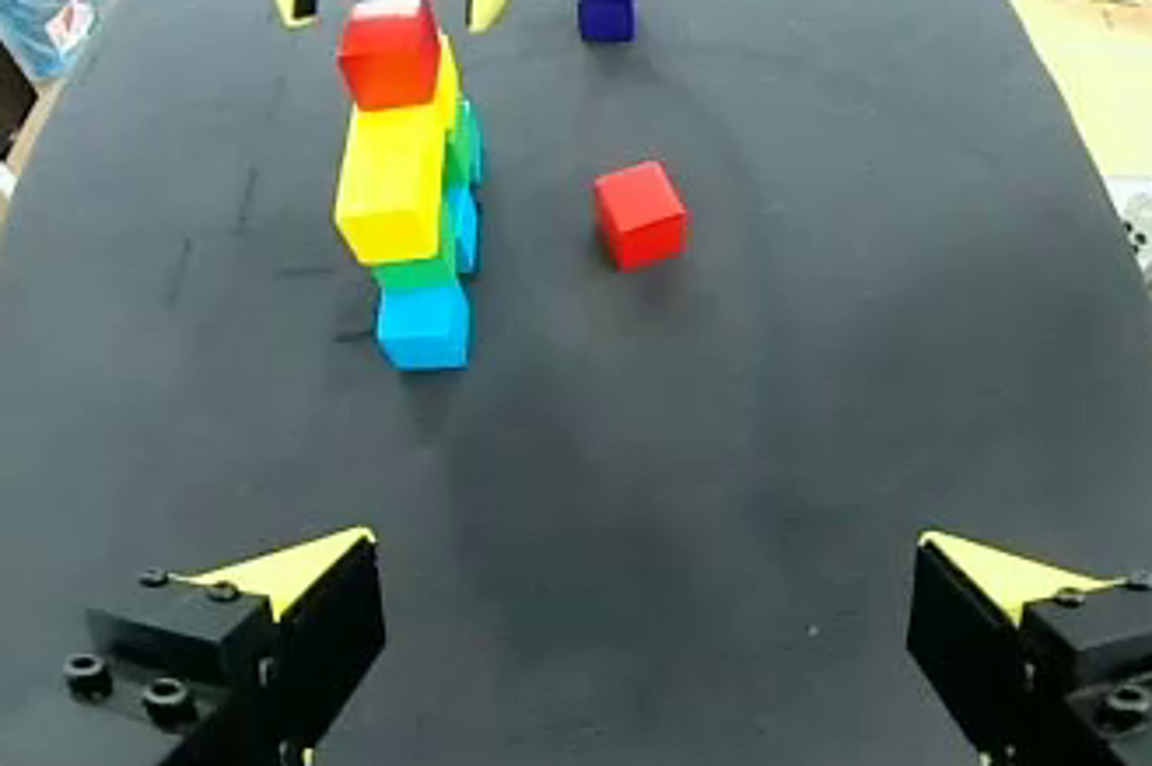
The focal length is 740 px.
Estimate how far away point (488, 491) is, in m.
0.274
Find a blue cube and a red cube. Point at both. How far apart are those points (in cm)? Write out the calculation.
Blue cube: pixel (418, 320), depth ≈ 27.9 cm
Red cube: pixel (635, 204), depth ≈ 30.7 cm
Offset in the image plane ≈ 9.7 cm
Depth offset = 30.7 - 27.9 = 2.8 cm
Total distance = √(offset in the image plane² + depth offset²) = √(9.7² + 2.8²) = 10.1 cm
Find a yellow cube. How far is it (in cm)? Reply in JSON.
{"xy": [393, 145], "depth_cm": 24.8}
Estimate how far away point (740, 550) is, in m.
0.260
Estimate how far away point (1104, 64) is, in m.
1.503
